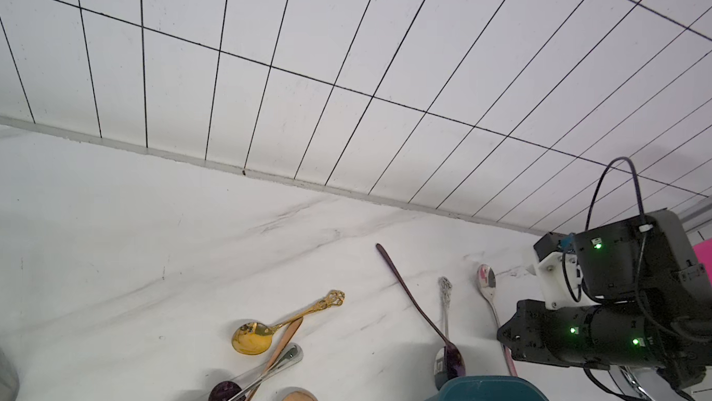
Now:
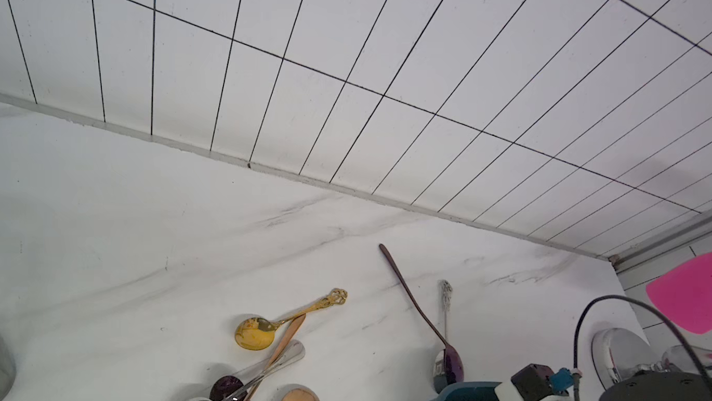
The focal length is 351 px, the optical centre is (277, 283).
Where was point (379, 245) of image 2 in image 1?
[376, 245]
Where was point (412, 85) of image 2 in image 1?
[401, 85]
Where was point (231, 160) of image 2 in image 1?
[225, 169]
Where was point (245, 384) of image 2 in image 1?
[243, 389]
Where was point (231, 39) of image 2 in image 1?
[218, 51]
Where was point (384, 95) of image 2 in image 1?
[373, 97]
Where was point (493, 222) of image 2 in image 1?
[493, 216]
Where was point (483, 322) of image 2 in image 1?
[485, 318]
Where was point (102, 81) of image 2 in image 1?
[95, 99]
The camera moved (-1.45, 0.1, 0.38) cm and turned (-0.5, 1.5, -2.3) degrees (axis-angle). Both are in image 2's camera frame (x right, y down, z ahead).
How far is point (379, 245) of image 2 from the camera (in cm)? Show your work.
Same point in image 1: (376, 245)
Lens distortion: small
With the camera's turn undone = (376, 245) rotated by (0.5, -1.5, 2.3) degrees = (368, 246)
Disparity in x = 368 - 379 = -11 px
Pixels from centre = 368 - 277 = 91 px
Depth = (focal length * move right - pixels from centre * move ahead) / disparity = (351 * (-1.45) - 91 * 0.38) / (-11) = (-508.95 - 34.58) / (-11) = -543.53 / (-11) = 49.4 cm
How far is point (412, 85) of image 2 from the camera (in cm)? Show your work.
Same point in image 1: (401, 85)
Lens distortion: small, but non-square pixels can throw off triangulation
Depth by eye ~ 39.7 cm
